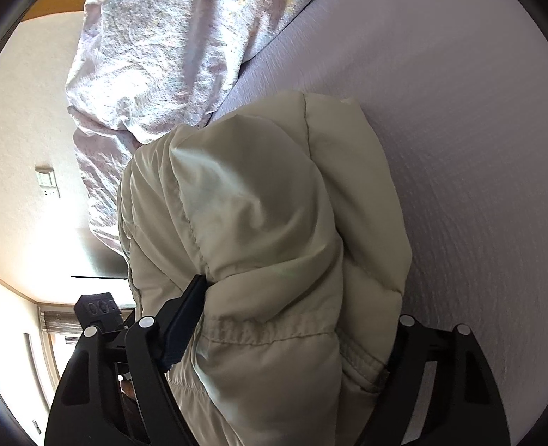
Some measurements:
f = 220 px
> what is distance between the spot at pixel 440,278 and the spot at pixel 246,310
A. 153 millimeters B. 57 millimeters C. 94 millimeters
C. 94 millimeters
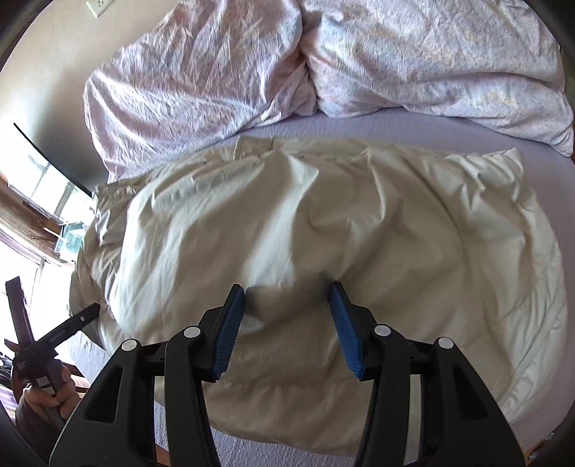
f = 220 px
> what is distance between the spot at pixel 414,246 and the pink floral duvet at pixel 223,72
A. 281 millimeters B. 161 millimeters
A. 281 millimeters
